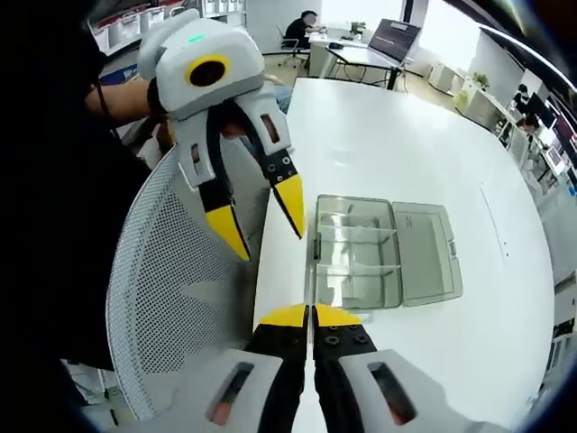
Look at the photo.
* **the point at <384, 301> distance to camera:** 24.8 centimetres
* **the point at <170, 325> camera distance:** 15.6 centimetres
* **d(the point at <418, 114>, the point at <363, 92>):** 22.4 centimetres
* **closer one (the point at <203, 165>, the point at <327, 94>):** the point at <203, 165>
